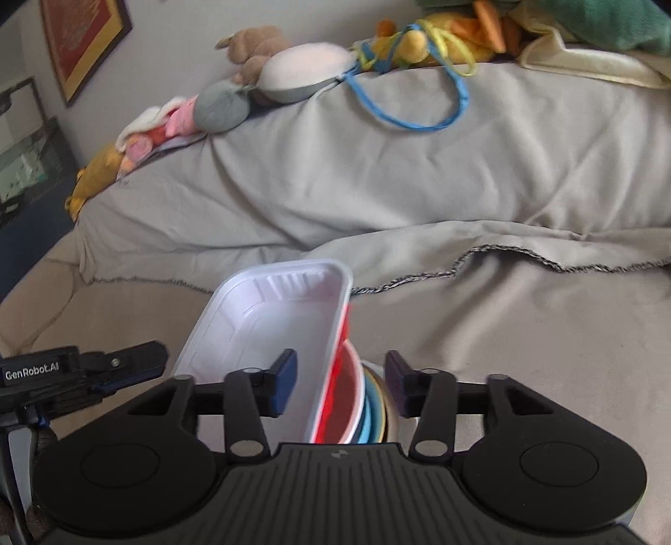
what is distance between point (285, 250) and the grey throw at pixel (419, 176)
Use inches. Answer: about 11.0 in
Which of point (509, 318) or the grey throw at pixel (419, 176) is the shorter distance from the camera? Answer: point (509, 318)
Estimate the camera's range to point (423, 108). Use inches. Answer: about 15.3 in
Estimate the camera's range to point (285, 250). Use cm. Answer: about 58.0 cm
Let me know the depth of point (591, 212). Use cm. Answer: about 36.3 cm
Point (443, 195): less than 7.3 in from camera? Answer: no
